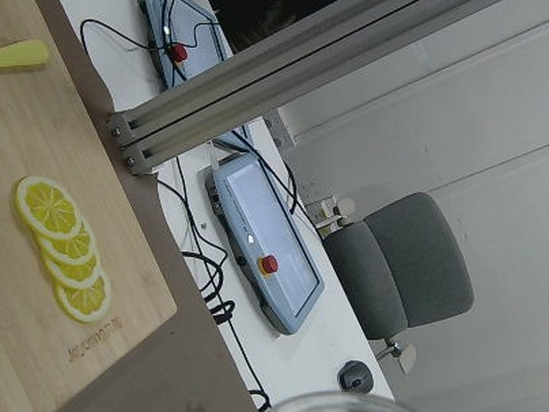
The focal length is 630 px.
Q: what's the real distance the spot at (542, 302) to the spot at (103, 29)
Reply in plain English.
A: The distance is about 2.157 m.
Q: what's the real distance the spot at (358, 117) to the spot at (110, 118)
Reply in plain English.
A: The distance is about 1.968 m.
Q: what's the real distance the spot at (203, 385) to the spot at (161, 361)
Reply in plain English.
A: The distance is about 0.066 m.
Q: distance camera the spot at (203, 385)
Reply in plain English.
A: That's 0.632 m.
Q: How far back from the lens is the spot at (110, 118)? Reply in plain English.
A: About 0.639 m.
